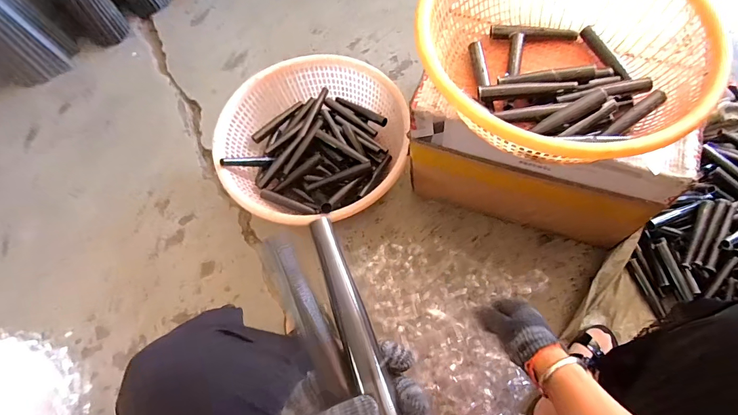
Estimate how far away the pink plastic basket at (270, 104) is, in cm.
86.8
